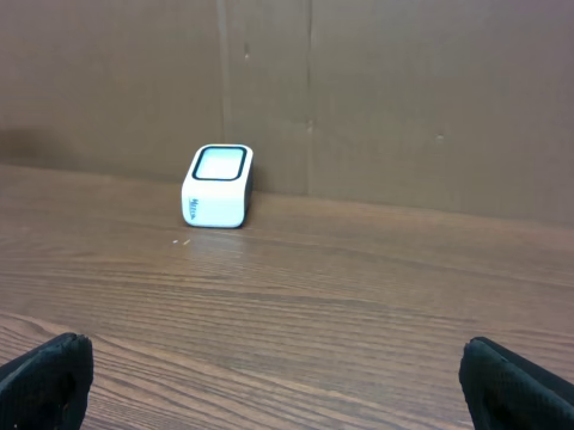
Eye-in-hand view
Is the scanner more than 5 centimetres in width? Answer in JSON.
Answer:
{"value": true}
